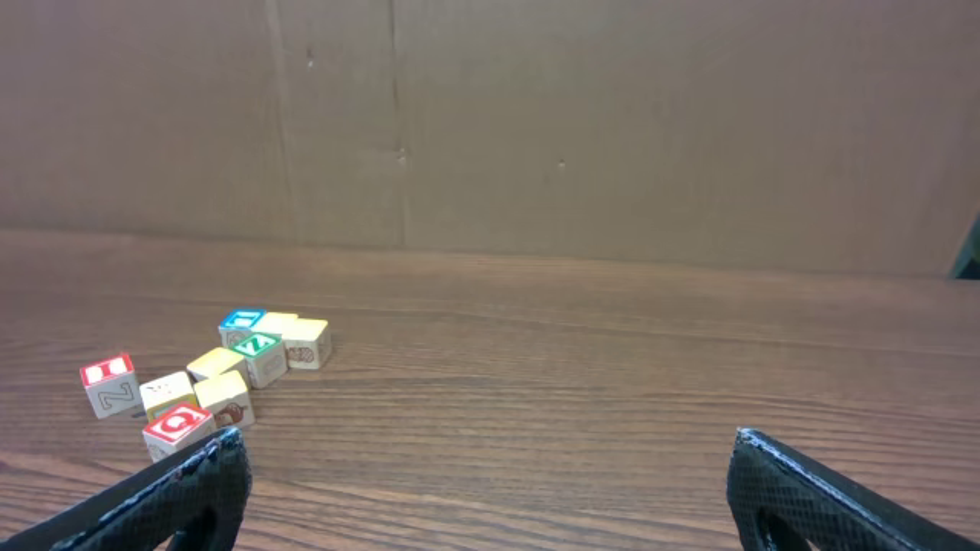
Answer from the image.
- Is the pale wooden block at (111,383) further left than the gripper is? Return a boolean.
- True
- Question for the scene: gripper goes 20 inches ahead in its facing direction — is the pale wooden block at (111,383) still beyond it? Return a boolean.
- False
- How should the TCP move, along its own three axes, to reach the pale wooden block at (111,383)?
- 10.8 inches left / 5.9 inches down / 8.6 inches forward
